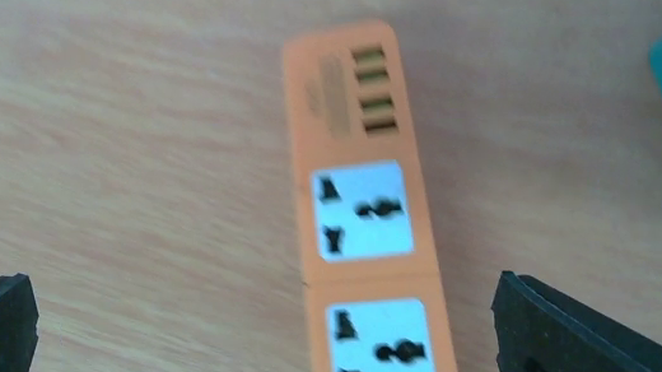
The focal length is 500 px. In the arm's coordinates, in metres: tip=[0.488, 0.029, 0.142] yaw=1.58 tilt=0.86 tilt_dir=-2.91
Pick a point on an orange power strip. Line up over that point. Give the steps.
Orange power strip: pixel (372, 245)
Where the gripper would land: (327, 312)
Offset right in the picture ≈ 0.017 m
Offset up in the picture ≈ 0.023 m
Picture right, in the arm's axes = (cos(yaw), sin(yaw)) = (cos(1.58), sin(1.58)) = (-0.009, 1.000)
Picture up, in the arm's axes = (-sin(yaw), cos(yaw)) = (-1.000, -0.009)
Move = offset right · picture right + offset up · picture up = 0.017 · (-0.009, 1.000) + 0.023 · (-1.000, -0.009) = (-0.023, 0.017) m
Target = tip + move = (0.488, 0.029) + (-0.023, 0.017) = (0.465, 0.046) m
Length of the move = √((-0.023)² + 0.017²) = 0.029 m
Already lined up (within 0.02 m)? 0.029 ≥ 0.02, so no
